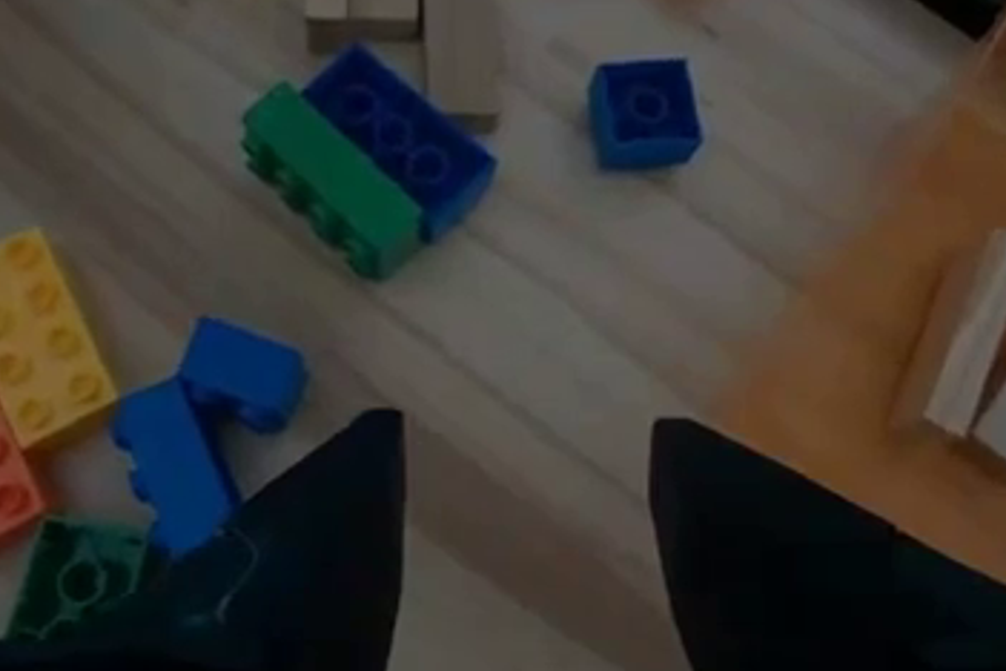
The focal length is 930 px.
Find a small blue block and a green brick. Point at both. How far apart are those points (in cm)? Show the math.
Small blue block: pixel (643, 93), depth ≈ 31.6 cm
Green brick: pixel (336, 187), depth ≈ 29.0 cm
Offset across the image ≈ 10.7 cm
Depth offset = 31.6 - 29.0 = 2.6 cm
Total distance = sqrt(offset across the image^2 + depth offset^2) = sqrt(10.7^2 + 2.6^2) = 11.0 cm
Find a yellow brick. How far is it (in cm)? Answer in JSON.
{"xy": [18, 308], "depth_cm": 28.4}
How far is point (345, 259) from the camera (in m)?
0.312
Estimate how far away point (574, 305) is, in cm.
31.7
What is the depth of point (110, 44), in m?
0.334
